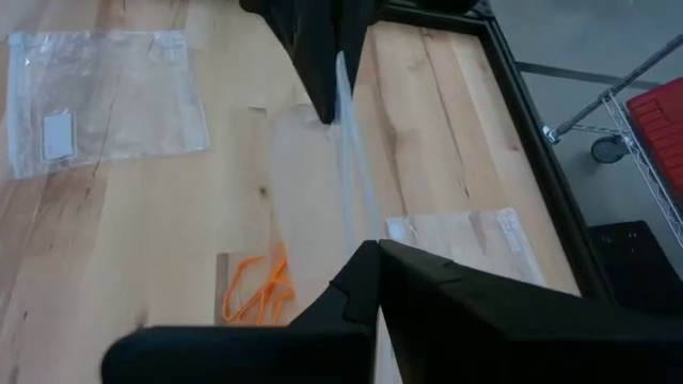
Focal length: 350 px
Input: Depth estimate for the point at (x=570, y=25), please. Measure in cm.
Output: 209.9 cm
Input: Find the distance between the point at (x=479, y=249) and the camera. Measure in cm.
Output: 35.1 cm
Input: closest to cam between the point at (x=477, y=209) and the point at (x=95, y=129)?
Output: the point at (x=95, y=129)
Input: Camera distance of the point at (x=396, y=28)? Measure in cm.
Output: 48.2 cm
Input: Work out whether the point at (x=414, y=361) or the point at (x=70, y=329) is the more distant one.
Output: the point at (x=70, y=329)
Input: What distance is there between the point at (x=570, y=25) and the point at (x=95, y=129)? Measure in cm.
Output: 260.3 cm
